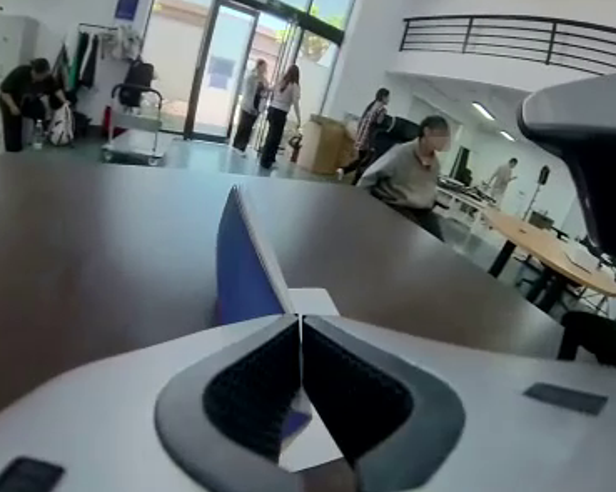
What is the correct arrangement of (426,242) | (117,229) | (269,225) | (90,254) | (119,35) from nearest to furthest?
(90,254) < (117,229) < (269,225) < (426,242) < (119,35)

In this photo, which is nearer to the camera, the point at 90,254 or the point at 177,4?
the point at 90,254

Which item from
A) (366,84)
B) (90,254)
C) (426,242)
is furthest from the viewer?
(366,84)

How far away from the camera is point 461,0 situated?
308.5 centimetres

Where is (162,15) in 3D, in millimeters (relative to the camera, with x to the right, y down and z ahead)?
(-2317, -3489, 2536)

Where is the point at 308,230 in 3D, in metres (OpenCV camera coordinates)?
(0.000, -0.034, 0.586)

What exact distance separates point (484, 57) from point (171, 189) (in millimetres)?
5339

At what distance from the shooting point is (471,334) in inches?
16.83

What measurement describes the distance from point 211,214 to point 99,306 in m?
0.300

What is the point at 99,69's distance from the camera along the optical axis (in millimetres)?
2314

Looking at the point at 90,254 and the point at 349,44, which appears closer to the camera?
the point at 90,254

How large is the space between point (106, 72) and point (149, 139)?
4.149 feet

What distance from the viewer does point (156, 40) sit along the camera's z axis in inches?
107.83

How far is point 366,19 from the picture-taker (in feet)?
12.617

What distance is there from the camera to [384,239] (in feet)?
2.192

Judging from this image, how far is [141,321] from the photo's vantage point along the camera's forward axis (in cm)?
27.2

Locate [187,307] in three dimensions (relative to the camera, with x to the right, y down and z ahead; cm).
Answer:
(-15.5, 8.5, 31.4)

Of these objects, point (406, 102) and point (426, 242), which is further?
point (406, 102)

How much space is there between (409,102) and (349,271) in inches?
270.02

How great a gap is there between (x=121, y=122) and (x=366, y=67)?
4.898 meters

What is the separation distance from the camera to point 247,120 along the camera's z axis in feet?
13.010

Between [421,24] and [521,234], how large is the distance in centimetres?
556.8

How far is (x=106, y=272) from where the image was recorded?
11.84 inches
